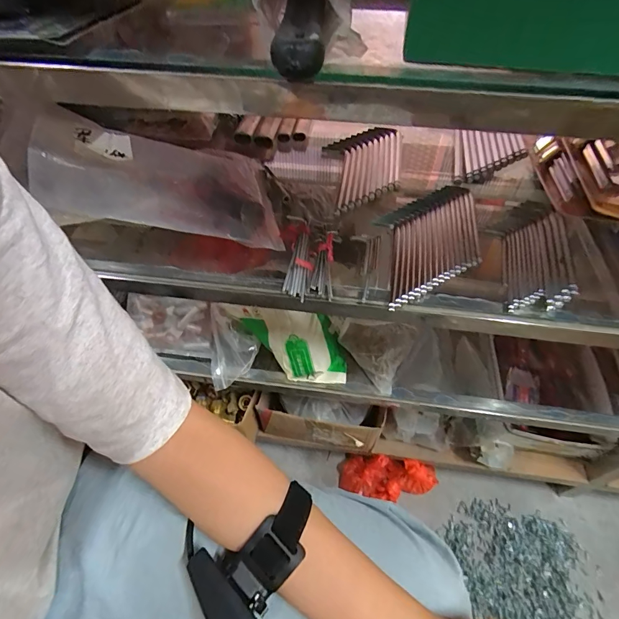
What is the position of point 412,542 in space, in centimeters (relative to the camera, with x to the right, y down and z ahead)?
(9.0, 20.2, 32.8)

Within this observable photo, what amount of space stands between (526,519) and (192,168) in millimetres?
870

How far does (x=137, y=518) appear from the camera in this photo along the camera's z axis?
312mm

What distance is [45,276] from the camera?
21.2cm

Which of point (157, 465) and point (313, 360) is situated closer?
point (157, 465)

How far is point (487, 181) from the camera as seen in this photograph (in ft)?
1.734

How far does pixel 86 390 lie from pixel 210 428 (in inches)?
3.74

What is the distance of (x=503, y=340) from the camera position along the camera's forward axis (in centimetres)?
62.7

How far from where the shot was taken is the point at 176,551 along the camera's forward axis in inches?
11.86

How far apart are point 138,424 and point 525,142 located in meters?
0.600

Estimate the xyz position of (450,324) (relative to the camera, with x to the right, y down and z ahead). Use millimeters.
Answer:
(147, 16, 394)

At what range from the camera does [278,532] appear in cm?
26.3

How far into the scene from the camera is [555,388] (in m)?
0.750

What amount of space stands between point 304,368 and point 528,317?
0.291 meters

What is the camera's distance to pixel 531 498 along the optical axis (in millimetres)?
776

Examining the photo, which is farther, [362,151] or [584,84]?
[362,151]

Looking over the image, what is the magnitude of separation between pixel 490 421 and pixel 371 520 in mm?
421

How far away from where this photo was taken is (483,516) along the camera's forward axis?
0.754 meters

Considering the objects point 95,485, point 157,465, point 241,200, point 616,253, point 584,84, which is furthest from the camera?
point 616,253

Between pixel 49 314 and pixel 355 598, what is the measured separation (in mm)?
265

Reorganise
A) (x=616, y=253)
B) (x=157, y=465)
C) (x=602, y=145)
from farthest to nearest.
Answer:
(x=616, y=253)
(x=602, y=145)
(x=157, y=465)

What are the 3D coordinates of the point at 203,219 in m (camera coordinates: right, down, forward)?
(-0.111, -0.095, 0.396)

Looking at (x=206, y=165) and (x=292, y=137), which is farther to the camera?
(x=292, y=137)
